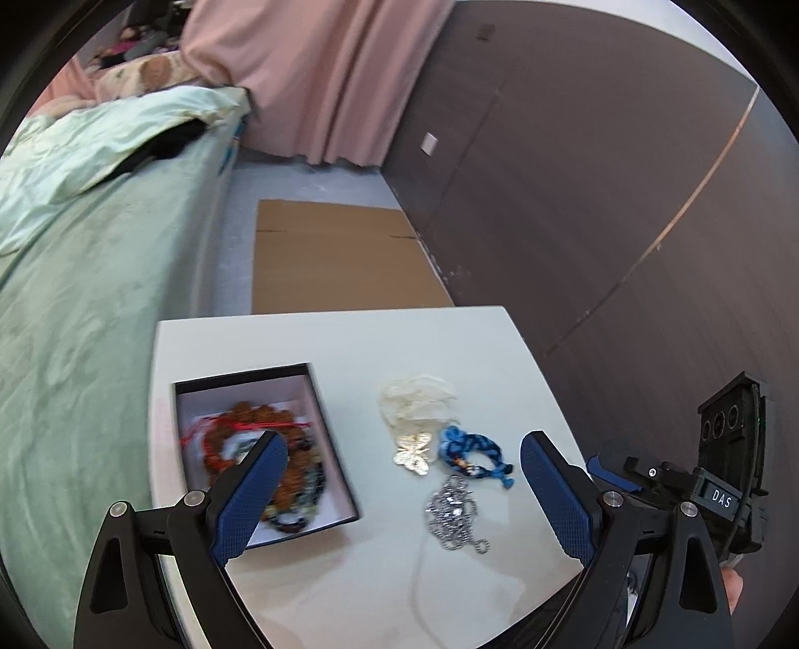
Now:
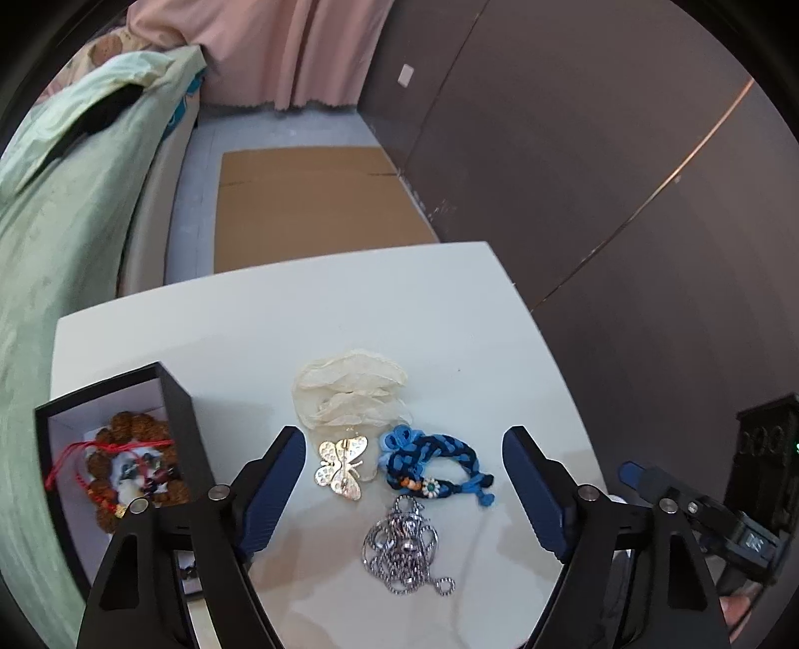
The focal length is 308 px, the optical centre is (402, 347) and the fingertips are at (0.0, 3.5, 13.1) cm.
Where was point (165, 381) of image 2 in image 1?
[310, 377]
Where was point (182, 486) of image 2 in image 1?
[307, 454]
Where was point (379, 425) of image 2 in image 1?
[441, 422]
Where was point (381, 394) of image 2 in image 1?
[441, 404]
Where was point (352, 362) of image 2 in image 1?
[422, 382]
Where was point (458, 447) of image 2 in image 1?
[489, 444]
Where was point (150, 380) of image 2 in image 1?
[296, 376]
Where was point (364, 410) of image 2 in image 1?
[432, 412]
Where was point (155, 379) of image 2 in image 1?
[301, 375]
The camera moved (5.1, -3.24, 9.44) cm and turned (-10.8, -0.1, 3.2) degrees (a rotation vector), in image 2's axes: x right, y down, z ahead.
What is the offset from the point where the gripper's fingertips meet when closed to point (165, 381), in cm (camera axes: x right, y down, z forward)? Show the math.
In image 1: (310, 377)
Lens distortion: too large to triangulate
Estimated depth ≈ 11.7 cm
Right of the camera ≈ -11.5 cm
Down from the camera ≈ 1.7 cm
Offset = (right, down, depth) − fingertips = (-11.5, 1.7, 11.7) − (0.0, 3.5, 13.1) = (-11.5, -1.8, -1.4) cm
Between the fingers? no
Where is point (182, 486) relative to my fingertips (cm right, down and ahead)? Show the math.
In image 1: (307, 454)
Lens distortion: too large to triangulate
Estimated depth ≈ 11.9 cm
Right of the camera ≈ -11.6 cm
Down from the camera ≈ 7.4 cm
Offset = (right, down, depth) − fingertips = (-11.6, 7.4, 11.9) − (0.0, 3.5, 13.1) = (-11.6, 3.9, -1.2) cm
Between the fingers? no
